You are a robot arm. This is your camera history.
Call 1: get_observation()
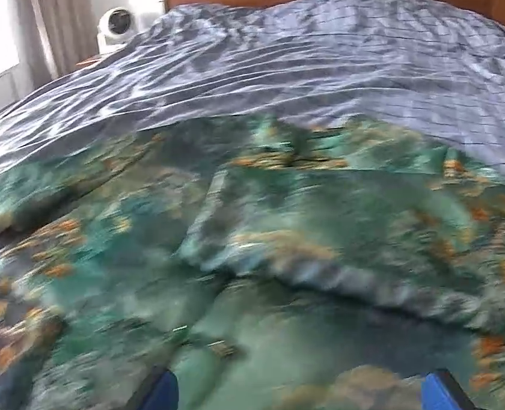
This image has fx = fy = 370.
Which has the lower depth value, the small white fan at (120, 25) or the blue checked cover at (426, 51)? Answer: The blue checked cover
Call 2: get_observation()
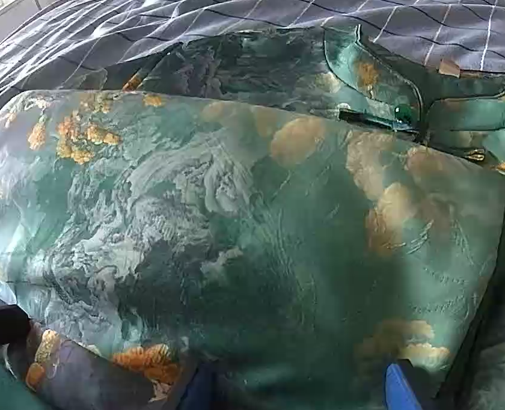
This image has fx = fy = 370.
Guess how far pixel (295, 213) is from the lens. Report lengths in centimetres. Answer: 12.8 centimeters
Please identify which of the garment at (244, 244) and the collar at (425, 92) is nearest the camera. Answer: The garment
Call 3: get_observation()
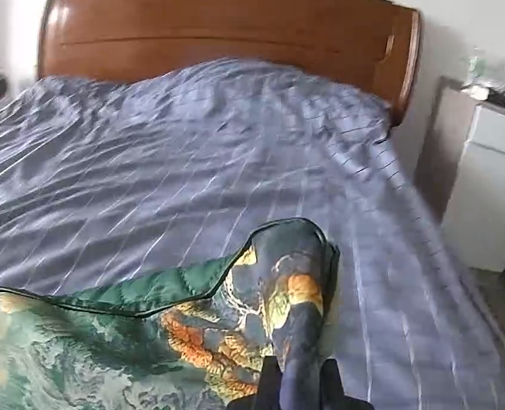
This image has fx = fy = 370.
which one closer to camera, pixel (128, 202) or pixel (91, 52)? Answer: Pixel (128, 202)
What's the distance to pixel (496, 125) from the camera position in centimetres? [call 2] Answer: 17.1 centimeters
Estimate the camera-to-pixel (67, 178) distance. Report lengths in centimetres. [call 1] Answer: 44.6 centimeters
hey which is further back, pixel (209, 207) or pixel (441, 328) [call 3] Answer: Pixel (209, 207)
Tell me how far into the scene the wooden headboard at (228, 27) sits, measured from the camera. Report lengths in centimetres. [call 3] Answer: 149.7 centimeters
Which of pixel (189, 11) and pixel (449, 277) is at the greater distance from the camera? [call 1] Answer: Pixel (189, 11)
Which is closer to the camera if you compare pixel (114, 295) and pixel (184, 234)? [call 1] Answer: Pixel (114, 295)
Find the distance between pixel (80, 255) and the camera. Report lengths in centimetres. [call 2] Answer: 14.7 centimeters
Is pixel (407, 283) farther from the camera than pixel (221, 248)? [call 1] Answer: No
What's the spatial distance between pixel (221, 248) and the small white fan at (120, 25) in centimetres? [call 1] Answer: 223.5 centimeters
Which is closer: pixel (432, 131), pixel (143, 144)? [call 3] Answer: Pixel (143, 144)
